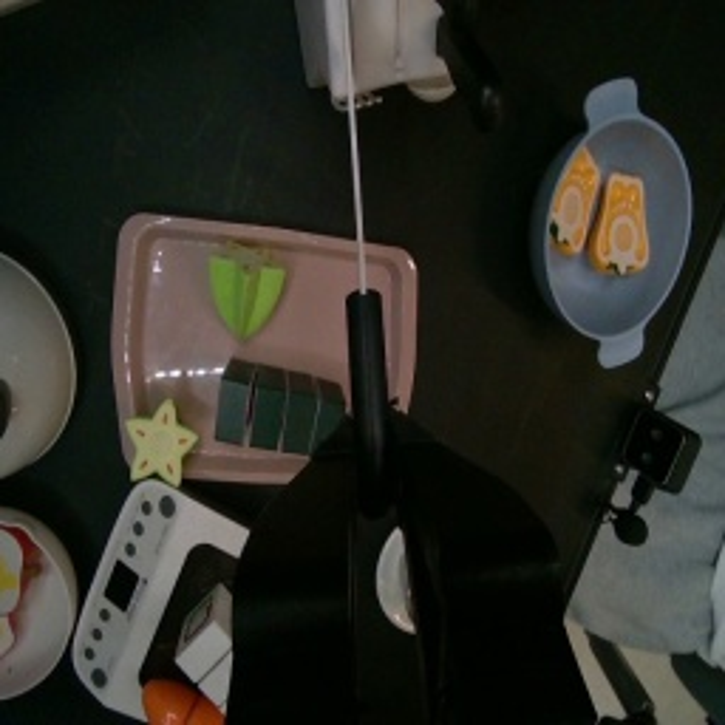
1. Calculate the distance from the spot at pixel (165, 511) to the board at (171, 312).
0.111 meters
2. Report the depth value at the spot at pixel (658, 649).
0.649 meters
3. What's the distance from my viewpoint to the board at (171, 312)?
0.324 meters
